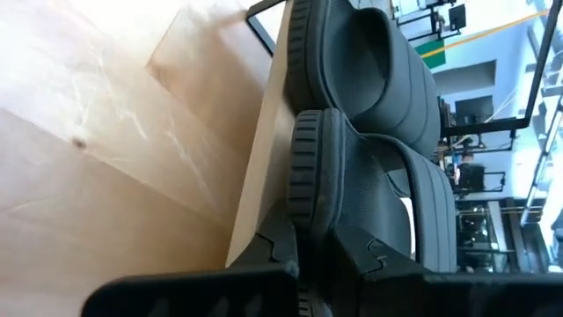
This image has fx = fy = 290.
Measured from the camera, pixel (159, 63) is 13.9 centimetres away.
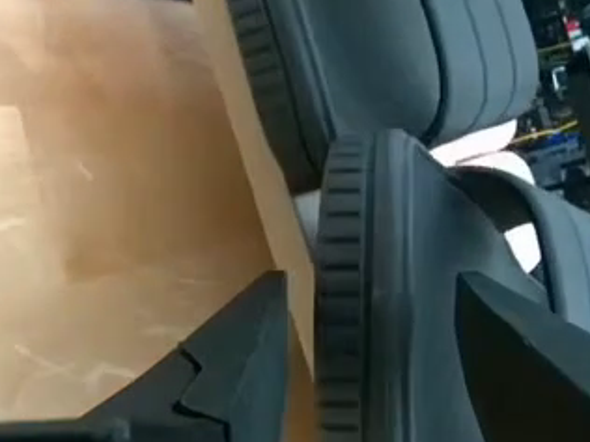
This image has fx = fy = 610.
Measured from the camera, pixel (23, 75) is 16.1 centimetres away.
